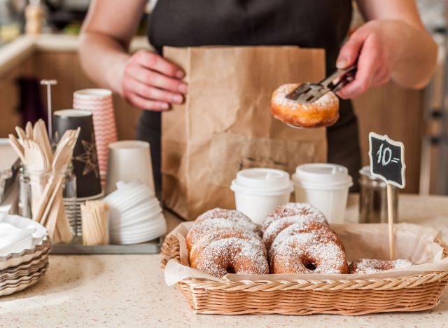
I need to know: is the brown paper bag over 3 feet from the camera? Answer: yes
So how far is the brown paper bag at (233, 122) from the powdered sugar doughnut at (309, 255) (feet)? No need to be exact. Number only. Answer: 1
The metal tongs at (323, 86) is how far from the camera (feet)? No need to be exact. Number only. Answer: 5
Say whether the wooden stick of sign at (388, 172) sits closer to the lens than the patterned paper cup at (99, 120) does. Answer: yes
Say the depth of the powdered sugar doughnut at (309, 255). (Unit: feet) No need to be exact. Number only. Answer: 4
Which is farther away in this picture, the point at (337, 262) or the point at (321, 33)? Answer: point at (321, 33)
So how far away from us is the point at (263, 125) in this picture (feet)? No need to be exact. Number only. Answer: 5
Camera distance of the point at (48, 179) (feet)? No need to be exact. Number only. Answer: 5
